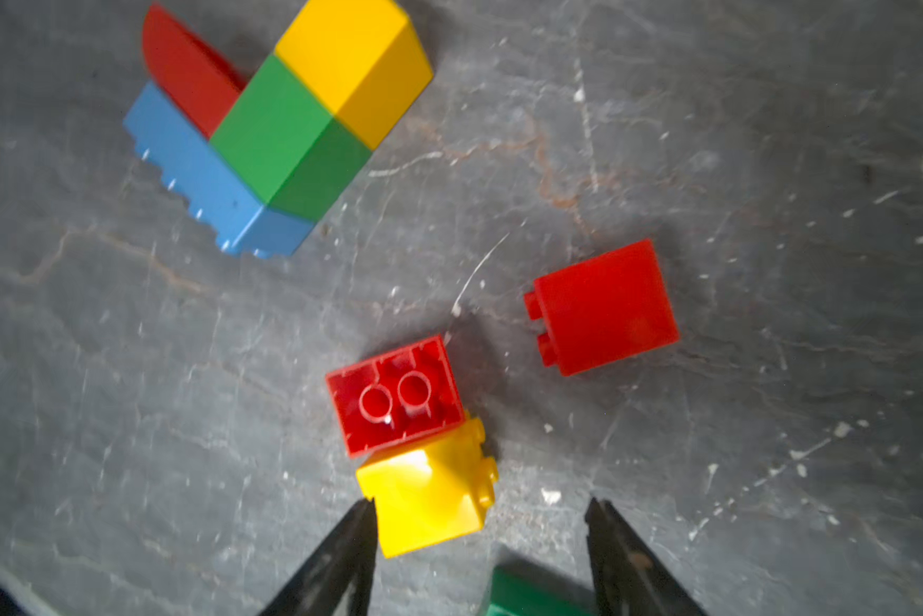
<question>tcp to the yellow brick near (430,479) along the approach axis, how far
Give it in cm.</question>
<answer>2.4 centimetres</answer>
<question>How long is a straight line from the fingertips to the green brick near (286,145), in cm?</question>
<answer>13.0 centimetres</answer>
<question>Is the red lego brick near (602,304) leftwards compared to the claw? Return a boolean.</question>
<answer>False</answer>
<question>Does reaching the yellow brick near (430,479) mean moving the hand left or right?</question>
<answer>Left</answer>
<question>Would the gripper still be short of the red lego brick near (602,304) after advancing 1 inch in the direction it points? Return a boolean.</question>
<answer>True</answer>
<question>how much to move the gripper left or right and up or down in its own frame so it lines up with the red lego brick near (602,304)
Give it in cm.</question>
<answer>3.6 centimetres to the right; 4.0 centimetres up</answer>
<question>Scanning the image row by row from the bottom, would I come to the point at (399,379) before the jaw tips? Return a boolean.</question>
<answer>False</answer>
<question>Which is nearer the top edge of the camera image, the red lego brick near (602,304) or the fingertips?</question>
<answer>The red lego brick near (602,304)</answer>
